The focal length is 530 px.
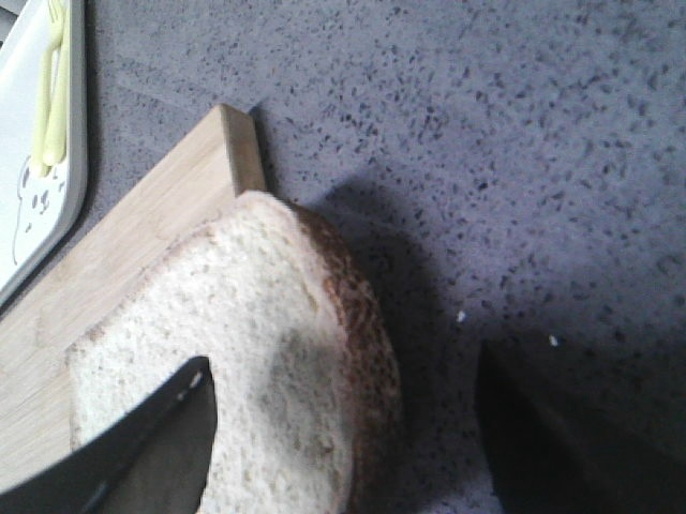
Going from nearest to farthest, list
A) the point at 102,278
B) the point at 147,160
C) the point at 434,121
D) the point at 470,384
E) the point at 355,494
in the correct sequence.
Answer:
the point at 355,494 < the point at 470,384 < the point at 434,121 < the point at 102,278 < the point at 147,160

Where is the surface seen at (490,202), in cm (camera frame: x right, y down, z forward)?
(4.0, -1.1, 13.9)

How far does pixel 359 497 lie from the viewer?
4.38 inches

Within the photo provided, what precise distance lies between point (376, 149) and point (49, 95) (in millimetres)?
321

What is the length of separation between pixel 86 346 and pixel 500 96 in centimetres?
17.3

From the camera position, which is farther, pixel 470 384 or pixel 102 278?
pixel 102 278

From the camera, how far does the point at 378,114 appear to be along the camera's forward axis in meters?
0.172

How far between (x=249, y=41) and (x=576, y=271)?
17.8cm

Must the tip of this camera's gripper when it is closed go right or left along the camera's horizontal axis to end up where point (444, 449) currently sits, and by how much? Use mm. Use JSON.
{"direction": "right", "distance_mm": 23}

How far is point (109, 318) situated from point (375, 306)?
0.114 m

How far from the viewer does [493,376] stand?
103 mm

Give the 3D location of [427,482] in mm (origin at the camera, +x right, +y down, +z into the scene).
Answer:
(22, 60, 134)

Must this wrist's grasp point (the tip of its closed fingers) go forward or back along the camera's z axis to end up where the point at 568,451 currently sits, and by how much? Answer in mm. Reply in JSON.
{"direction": "back", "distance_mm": 43}

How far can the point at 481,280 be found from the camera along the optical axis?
5.34 inches

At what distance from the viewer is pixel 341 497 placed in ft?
0.367

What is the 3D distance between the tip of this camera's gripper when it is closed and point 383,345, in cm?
1.4

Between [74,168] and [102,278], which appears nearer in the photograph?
[102,278]

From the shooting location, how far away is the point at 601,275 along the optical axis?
0.116 metres

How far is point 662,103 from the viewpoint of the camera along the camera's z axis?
116 mm

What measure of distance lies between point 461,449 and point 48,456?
210mm

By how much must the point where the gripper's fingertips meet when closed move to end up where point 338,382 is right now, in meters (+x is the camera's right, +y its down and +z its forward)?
(-0.003, -0.001, 0.002)

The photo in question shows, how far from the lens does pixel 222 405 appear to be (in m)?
0.142

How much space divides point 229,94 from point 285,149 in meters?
0.055

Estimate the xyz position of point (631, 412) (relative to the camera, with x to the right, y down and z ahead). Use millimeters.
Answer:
(59, 34, 107)

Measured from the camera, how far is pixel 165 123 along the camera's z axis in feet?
0.904

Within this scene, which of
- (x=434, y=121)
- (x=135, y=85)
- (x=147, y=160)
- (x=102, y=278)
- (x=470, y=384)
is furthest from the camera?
(x=135, y=85)
